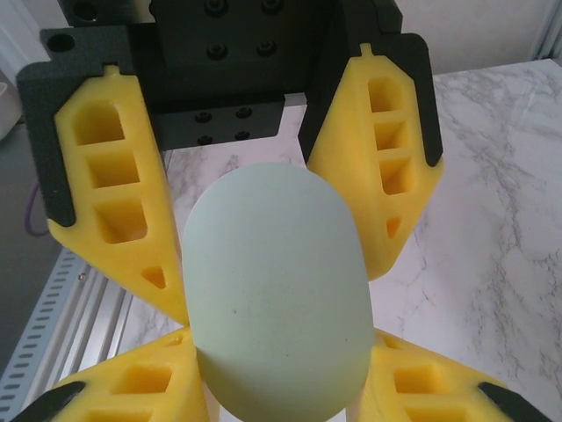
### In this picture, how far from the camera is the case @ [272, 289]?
roughly 7.4 centimetres

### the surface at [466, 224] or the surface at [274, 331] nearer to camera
the surface at [274, 331]

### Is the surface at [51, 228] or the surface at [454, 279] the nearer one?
the surface at [51, 228]

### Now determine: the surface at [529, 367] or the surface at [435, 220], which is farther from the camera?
the surface at [435, 220]

